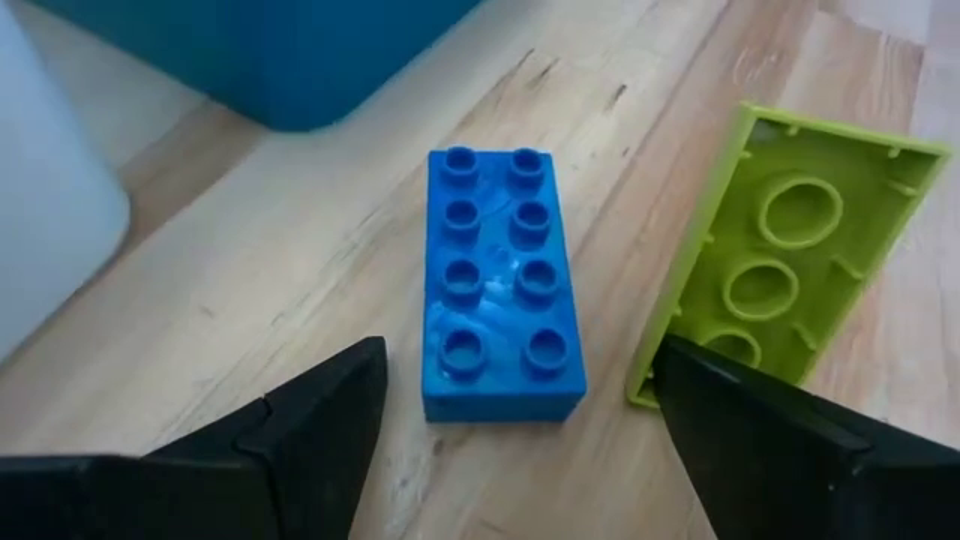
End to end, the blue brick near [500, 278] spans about sixty-six millimetres.
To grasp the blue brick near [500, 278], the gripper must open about thirty-two millimetres.
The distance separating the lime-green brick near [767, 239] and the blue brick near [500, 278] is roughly fifty-two millimetres.
